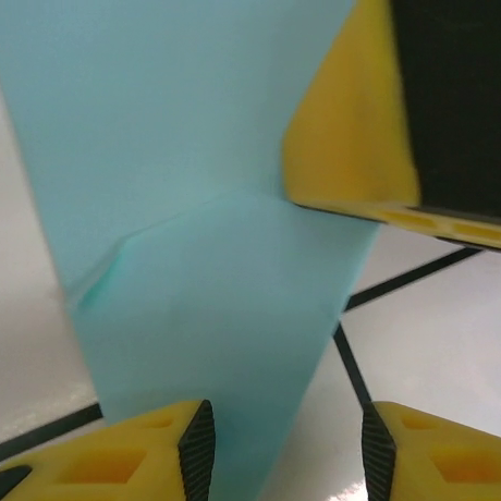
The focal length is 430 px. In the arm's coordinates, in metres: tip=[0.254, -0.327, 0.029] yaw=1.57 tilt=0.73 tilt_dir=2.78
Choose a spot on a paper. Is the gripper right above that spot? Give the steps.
Paper: at (175, 219)
Going straight down, the gripper lands at: (263, 409)
Offset right in the image ≈ -0.025 m
Offset up in the image ≈ 0.050 m
Image right, in the arm's axes = (cos(yaw), sin(yaw)) = (cos(1.57), sin(1.57)) = (0.001, 1.000)
Image up, in the arm's axes = (-sin(yaw), cos(yaw)) = (-1.000, 0.001)
Move = offset right × image right + offset up × image up = -0.025 × (0.001, 1.000) + 0.050 × (-1.000, 0.001) = (-0.050, -0.025) m
New position = tip + move = (0.254, -0.327) + (-0.050, -0.025) = (0.204, -0.352) m
Distance to move = √((-0.050)² + (-0.025)²) = 0.056 m
Lined up (within 0.02 m)? 0.056 ≥ 0.02, so no
